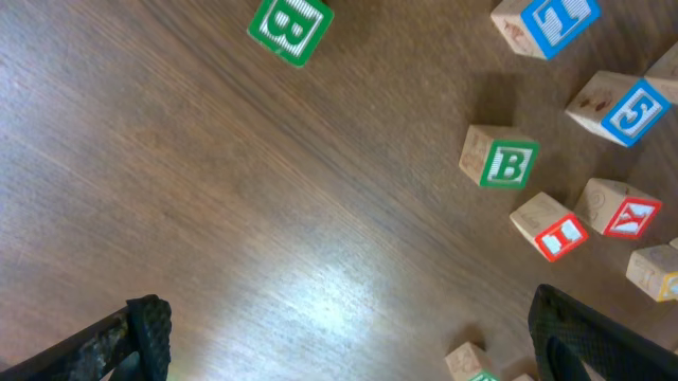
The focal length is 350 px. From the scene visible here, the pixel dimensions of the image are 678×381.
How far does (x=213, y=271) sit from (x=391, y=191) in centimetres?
14.3

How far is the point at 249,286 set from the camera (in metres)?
0.26

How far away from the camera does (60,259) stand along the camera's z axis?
9.31 inches

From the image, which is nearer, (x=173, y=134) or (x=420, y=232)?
(x=173, y=134)

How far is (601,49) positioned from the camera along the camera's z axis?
20.5 cm

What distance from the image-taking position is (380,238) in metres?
0.25

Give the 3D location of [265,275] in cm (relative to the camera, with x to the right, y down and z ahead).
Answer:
(-5.6, 6.4, 25.9)

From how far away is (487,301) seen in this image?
11.59 inches

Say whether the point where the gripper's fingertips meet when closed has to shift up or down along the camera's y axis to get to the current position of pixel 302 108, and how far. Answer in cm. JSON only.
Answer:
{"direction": "up", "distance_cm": 8.3}

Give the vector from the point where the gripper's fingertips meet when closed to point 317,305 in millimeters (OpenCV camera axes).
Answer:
(-17, 59, 183)

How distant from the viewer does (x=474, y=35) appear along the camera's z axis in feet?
0.64

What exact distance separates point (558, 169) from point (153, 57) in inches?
10.54

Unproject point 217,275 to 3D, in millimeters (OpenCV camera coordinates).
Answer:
(-90, 63, 255)

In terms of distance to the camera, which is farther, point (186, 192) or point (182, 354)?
point (182, 354)

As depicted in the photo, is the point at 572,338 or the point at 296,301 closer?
the point at 572,338

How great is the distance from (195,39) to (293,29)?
6.1 centimetres

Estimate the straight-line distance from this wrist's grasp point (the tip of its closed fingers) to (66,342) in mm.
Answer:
60

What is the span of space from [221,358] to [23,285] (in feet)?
0.51

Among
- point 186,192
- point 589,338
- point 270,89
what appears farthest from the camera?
point 186,192

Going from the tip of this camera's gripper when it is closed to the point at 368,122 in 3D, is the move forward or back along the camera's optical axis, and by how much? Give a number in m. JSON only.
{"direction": "forward", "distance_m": 0.117}

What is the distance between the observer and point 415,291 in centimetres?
28.1

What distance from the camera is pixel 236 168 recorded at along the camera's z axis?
21.8cm

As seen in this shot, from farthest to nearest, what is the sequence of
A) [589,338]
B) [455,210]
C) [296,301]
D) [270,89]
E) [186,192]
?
1. [296,301]
2. [455,210]
3. [186,192]
4. [270,89]
5. [589,338]

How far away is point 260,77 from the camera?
194 millimetres

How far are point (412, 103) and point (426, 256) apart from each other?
12.0 centimetres

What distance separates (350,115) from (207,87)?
0.275ft

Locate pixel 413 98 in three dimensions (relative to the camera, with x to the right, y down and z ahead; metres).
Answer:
(0.045, -0.056, 0.208)
